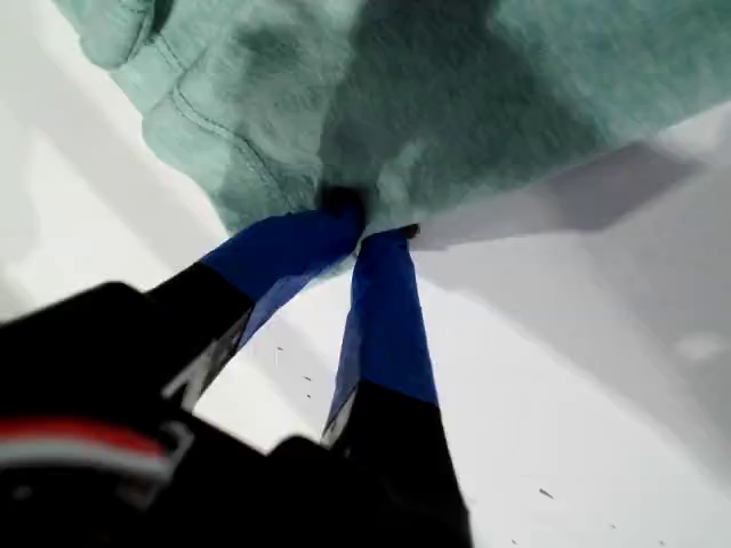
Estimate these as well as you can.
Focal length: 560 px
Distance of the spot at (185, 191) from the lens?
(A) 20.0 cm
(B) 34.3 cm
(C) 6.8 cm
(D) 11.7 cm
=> (A) 20.0 cm
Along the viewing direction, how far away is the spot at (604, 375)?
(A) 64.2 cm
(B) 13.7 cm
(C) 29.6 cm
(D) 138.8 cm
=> (B) 13.7 cm
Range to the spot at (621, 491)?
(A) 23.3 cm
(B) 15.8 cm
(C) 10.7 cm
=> (B) 15.8 cm
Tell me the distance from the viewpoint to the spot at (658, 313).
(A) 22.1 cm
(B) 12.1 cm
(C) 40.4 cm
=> (B) 12.1 cm
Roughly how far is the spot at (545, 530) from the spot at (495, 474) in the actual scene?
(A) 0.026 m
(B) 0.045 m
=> (A) 0.026 m
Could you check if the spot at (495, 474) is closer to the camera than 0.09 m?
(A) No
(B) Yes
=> (A) No
